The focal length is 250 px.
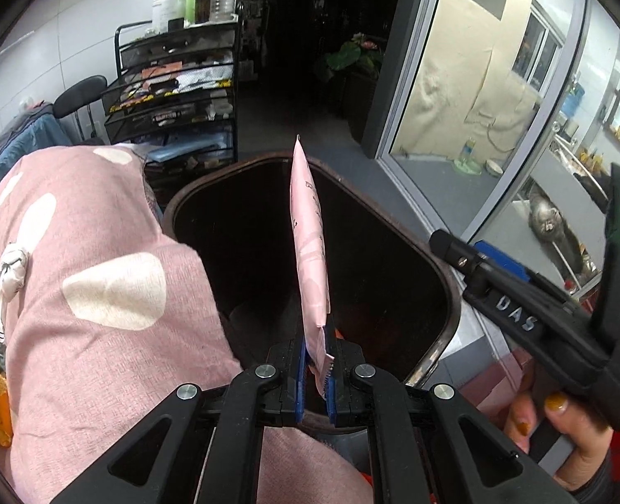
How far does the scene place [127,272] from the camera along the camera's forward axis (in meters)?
0.116

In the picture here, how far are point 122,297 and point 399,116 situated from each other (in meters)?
1.563

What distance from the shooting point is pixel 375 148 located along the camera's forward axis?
1.513 meters

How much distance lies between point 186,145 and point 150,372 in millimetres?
658

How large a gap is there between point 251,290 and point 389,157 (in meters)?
1.351

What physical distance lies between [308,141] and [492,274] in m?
1.784

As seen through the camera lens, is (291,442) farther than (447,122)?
No

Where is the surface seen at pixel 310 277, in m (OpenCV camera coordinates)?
(0.000, 0.010, 0.101)

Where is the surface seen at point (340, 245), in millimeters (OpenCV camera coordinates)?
(43, -9, 352)

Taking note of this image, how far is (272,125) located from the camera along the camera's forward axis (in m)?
1.816

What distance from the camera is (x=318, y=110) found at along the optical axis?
210.6cm

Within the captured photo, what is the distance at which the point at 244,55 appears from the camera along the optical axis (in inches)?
88.52

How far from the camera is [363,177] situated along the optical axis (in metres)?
1.436

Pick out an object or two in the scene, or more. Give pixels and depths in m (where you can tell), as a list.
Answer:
- cushion [88, 278]
- packet [311, 245]: 0.106 m

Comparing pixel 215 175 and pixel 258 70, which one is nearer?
pixel 215 175

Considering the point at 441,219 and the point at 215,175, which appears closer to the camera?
the point at 215,175

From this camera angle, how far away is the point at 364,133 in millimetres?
1552

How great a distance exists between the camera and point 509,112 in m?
1.368
